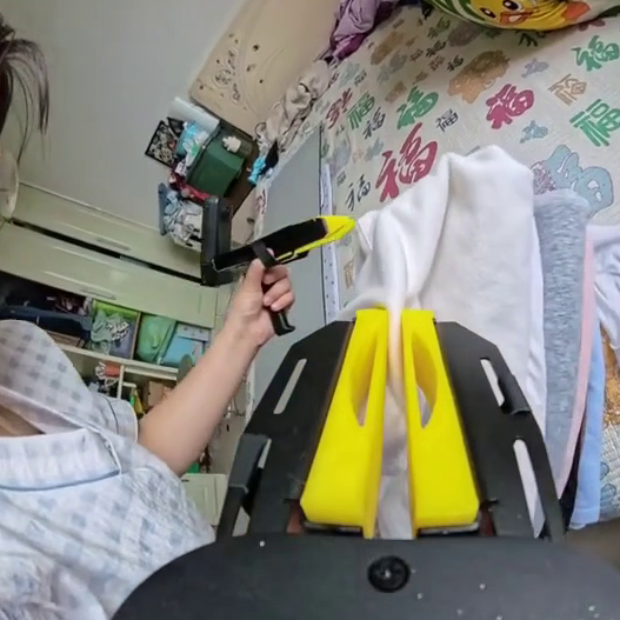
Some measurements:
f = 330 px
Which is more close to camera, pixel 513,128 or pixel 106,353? Pixel 513,128 is nearer.
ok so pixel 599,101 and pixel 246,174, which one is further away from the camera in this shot The farther one is pixel 246,174.
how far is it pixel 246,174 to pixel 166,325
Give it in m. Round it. roughly 1.9 m
